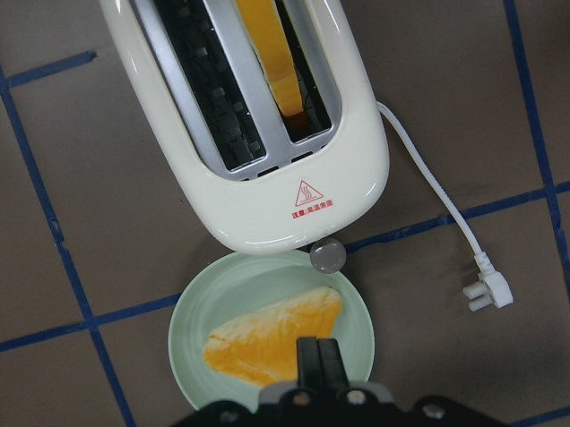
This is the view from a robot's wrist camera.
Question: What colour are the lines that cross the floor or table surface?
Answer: The lines are dark blue.

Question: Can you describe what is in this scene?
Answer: A white two-slot toaster sits on a brown surface marked with dark blue lines, with a flat yellow-orange item in one of its slots. Below it is a pale green plate holding a yellow and white piece that looks like toy bread or folded cloth. The toaster's cord and plug lie to the right, and part of a black gripper shows at the bottom edge.

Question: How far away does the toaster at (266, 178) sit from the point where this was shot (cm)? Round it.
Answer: Around 25 cm.

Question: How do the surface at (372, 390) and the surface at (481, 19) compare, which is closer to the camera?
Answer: Looks like the surface at (372, 390).

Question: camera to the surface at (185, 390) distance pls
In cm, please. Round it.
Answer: Approximately 41 cm.

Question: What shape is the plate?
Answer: The plate is round.

